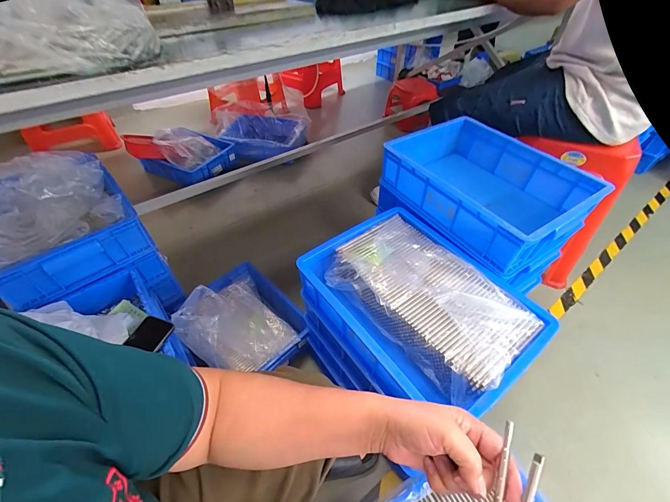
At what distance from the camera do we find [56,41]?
36.4cm

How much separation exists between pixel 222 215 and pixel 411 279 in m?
1.02

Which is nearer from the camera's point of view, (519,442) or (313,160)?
(519,442)

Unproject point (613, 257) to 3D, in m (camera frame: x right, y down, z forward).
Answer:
(1.083, 0.026, 1.188)

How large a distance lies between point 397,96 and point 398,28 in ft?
4.69

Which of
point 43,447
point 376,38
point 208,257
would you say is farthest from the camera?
point 208,257

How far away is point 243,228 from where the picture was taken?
1.35 m

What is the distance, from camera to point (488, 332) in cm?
52.9

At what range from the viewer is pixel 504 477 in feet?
0.91

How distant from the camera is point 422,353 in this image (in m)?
0.56

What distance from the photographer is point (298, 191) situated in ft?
5.41

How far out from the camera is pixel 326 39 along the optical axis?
614 millimetres

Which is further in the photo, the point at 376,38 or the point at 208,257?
the point at 208,257

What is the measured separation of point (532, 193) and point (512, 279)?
26.7 cm

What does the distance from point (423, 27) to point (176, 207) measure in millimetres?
1093

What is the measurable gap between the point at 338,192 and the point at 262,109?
79.8 cm

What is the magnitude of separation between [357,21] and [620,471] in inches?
51.11

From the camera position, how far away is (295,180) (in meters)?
1.60

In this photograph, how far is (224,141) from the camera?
1.55 meters

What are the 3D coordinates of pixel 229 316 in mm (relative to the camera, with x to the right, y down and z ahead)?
(-297, 186, 861)

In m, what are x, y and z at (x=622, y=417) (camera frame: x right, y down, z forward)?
(0.761, 0.440, 0.809)

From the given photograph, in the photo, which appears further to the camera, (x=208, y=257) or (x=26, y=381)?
(x=208, y=257)

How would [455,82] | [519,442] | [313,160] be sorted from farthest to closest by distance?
[455,82]
[313,160]
[519,442]
